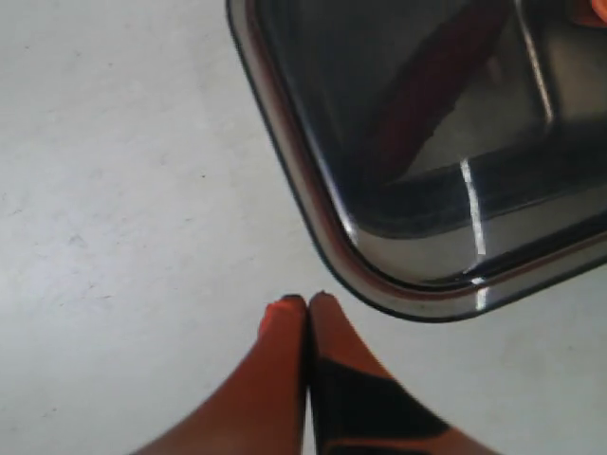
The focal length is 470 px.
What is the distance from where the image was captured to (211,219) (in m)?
0.239

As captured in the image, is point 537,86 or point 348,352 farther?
point 537,86

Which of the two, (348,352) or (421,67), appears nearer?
(348,352)

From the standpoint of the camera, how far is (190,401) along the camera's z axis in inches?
9.80

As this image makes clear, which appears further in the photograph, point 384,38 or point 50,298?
point 50,298

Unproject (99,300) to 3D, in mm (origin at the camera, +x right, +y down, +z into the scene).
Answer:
(-106, 49, 245)

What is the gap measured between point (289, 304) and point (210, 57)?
16.3 cm

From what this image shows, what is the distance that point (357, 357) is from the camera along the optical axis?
0.085 meters

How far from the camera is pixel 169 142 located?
0.236 meters

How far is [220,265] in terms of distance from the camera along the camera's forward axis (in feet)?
0.792

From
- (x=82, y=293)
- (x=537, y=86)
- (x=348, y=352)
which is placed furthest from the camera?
(x=82, y=293)

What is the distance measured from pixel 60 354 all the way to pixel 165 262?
76 mm

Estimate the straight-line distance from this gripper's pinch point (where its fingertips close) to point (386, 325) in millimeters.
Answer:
132

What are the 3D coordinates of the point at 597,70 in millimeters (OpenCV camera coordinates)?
(137, -63, 220)

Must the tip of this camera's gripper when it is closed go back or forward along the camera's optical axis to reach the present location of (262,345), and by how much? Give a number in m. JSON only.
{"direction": "back", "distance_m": 0.030}

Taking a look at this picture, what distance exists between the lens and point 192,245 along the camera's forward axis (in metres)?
0.241

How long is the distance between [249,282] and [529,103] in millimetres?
163

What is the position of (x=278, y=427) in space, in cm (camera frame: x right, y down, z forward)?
(-0.3, 3.0, 6.4)

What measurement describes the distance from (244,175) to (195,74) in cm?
5.5

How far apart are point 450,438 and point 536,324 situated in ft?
0.673

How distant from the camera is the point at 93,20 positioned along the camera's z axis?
23.1 centimetres

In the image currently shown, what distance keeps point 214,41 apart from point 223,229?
0.307ft

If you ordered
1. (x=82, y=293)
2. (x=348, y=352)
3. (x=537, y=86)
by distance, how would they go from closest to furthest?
(x=348, y=352)
(x=537, y=86)
(x=82, y=293)

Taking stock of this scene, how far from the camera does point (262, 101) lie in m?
0.231

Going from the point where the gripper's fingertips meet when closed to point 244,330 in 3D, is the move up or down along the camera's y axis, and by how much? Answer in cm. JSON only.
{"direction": "down", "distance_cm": 3.3}

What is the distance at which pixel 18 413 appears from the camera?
0.830 ft

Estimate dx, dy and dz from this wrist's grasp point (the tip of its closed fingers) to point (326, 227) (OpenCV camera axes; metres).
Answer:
(0.008, -0.024, 0.060)
